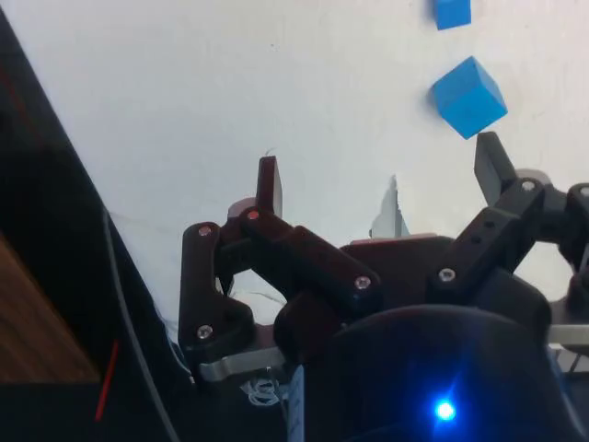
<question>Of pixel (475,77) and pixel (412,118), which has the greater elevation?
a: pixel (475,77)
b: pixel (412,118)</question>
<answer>a</answer>
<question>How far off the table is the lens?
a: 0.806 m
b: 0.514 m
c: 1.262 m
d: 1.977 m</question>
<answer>b</answer>
